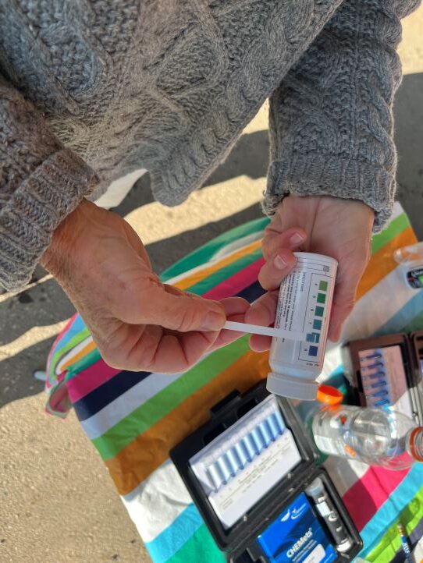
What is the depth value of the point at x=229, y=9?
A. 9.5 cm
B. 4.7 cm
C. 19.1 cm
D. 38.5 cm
D
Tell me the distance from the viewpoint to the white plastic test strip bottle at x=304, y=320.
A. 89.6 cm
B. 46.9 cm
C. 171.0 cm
B
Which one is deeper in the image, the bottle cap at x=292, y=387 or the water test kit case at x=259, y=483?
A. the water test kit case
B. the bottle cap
A
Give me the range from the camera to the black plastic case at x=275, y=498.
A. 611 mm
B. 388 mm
A
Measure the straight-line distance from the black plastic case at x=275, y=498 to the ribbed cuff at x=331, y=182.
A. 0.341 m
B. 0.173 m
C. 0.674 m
A
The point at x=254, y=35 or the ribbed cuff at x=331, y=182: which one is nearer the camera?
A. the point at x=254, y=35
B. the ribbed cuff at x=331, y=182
A
